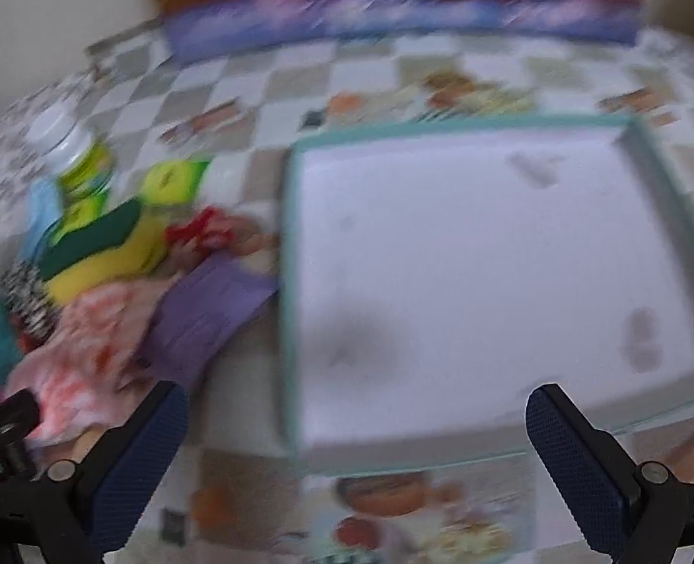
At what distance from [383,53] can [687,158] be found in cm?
33.3

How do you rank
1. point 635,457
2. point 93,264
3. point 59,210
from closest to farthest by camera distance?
1. point 635,457
2. point 93,264
3. point 59,210

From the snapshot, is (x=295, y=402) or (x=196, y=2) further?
(x=196, y=2)

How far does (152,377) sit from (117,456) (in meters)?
0.17

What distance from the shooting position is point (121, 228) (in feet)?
0.86

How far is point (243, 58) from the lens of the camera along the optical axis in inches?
16.55

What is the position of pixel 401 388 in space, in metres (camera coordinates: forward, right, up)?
(0.229, 0.032, -0.062)

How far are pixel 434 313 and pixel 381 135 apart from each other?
0.14 metres

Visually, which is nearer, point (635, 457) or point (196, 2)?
point (635, 457)

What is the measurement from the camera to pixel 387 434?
8.59 inches

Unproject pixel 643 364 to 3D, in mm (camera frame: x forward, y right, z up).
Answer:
(206, 190, -55)

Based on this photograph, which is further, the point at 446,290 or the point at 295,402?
the point at 446,290

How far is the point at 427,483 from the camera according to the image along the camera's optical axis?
204mm

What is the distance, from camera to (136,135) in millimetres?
387

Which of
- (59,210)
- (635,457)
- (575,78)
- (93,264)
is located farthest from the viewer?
(575,78)

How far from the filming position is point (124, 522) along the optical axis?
66 millimetres

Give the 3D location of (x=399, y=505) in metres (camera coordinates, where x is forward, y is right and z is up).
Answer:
(0.201, 0.029, -0.125)

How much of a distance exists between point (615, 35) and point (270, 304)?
499 millimetres

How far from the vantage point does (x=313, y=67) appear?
0.39m

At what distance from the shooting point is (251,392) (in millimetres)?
243

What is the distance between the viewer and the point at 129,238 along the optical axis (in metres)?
0.25

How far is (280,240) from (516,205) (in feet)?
0.57

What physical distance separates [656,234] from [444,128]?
0.615 feet
